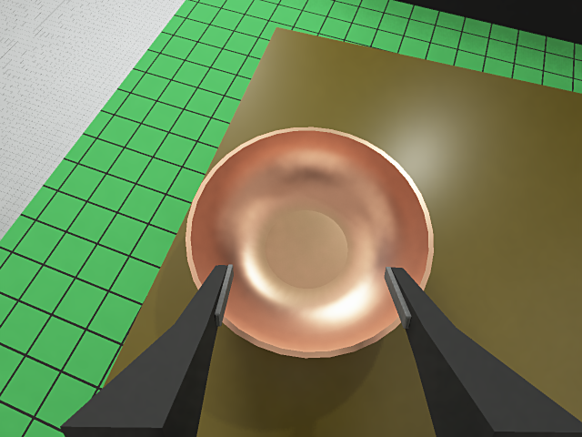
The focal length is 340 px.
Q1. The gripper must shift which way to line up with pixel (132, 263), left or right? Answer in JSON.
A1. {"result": "left"}

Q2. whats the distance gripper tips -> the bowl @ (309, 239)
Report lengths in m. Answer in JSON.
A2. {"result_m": 0.08}

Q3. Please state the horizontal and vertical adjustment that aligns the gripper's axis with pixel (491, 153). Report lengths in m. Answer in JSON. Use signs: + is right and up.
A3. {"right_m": 0.16, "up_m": 0.01}

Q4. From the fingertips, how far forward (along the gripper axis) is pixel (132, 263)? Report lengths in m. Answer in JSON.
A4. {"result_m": 0.07}

